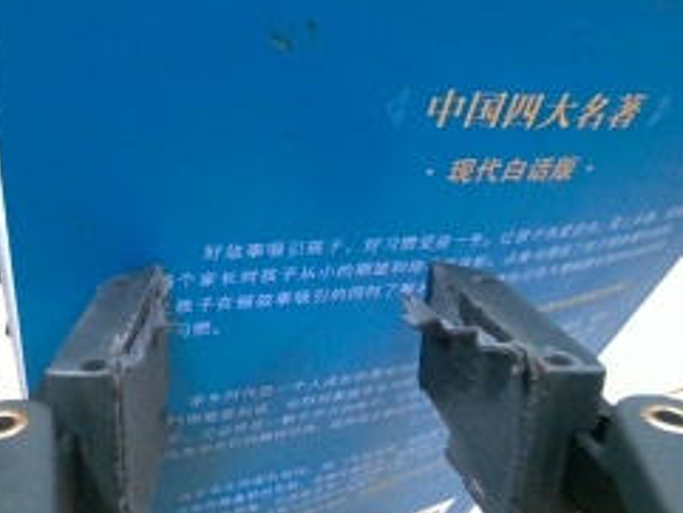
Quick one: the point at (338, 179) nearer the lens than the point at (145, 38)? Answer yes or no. no
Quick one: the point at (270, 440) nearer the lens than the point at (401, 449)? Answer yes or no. yes
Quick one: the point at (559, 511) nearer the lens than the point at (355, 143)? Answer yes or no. yes
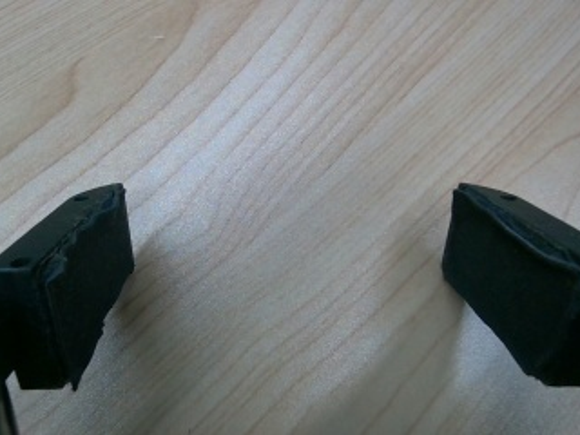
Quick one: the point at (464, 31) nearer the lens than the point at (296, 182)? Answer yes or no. no
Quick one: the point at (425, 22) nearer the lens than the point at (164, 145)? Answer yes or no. no
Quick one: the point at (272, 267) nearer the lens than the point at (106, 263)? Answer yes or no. no
